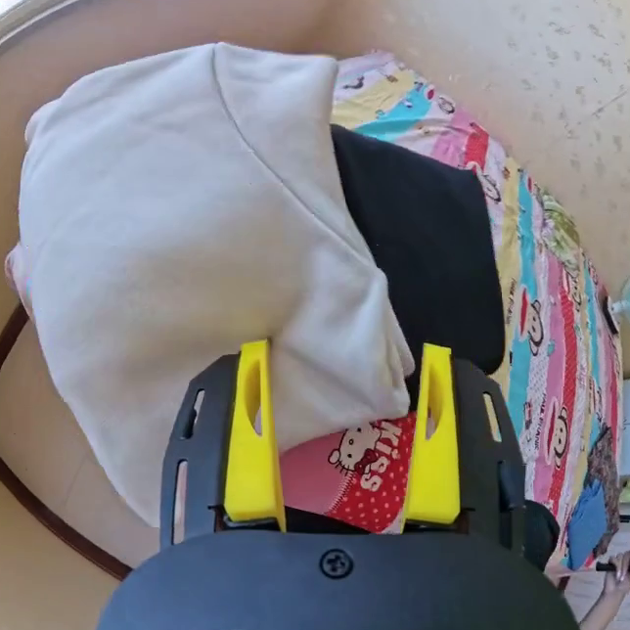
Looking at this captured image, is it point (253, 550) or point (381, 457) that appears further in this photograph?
point (381, 457)

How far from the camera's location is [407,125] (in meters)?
0.723

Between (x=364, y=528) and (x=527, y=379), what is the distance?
546 mm

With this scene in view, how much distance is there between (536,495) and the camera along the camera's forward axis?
457 millimetres

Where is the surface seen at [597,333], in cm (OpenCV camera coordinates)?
(137.0, 3.8, 89.8)

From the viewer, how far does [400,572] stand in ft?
0.121

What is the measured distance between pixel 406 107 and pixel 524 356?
34.35 inches

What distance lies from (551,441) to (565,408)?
161 mm

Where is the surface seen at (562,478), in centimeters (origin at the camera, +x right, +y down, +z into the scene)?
(72.7, 47.0, 50.7)

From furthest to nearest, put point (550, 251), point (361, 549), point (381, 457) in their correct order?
point (550, 251)
point (381, 457)
point (361, 549)

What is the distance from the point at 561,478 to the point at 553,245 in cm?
96.5

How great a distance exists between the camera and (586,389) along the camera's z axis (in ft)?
2.245

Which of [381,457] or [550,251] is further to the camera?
[550,251]

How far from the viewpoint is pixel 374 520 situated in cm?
31.9

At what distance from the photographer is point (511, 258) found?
683 mm

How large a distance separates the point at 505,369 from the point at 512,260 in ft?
1.230

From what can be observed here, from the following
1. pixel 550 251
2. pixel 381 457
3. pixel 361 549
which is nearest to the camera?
pixel 361 549

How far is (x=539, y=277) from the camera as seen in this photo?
75.1 cm

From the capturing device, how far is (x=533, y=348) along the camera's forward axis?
60.3 cm

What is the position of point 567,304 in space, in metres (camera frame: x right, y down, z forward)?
(0.994, -0.075, 0.808)

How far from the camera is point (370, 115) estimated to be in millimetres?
673

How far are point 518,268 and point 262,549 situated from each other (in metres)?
0.921
